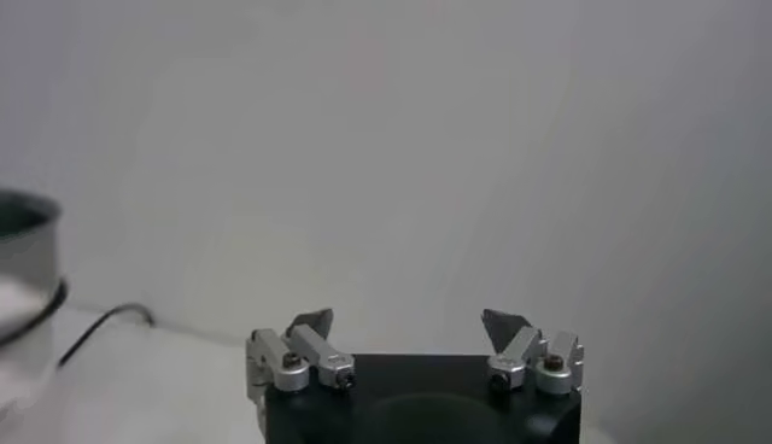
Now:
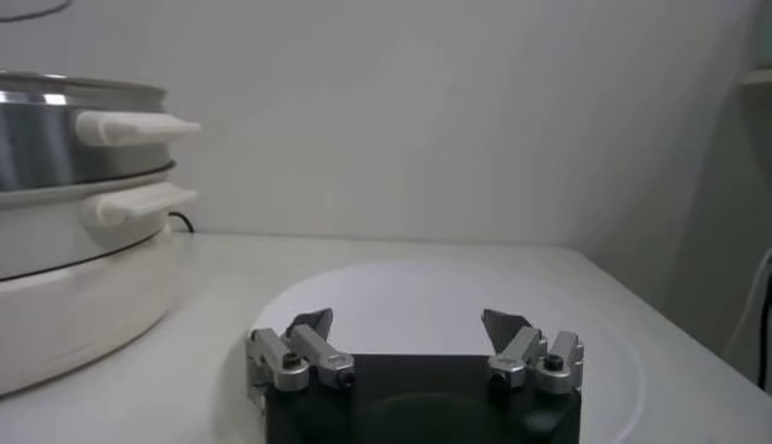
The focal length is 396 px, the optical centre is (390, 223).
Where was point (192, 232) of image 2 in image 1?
[151, 325]
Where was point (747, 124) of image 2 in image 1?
out of view
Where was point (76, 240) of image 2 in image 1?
out of view
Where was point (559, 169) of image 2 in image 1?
[601, 333]
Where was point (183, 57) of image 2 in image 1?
[161, 139]
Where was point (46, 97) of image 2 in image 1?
out of view
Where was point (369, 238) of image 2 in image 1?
hidden
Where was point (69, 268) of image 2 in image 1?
out of view
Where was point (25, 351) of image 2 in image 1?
out of view
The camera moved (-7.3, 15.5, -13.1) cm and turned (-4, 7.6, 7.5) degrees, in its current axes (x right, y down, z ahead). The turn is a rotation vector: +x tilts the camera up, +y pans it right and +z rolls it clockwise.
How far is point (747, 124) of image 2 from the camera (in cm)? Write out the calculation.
In image 1: out of view, so can't triangulate
Depth by eye ≈ 60.8 cm
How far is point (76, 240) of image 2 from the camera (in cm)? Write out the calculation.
In image 1: out of view, so can't triangulate
Depth by eye ≈ 28.9 cm
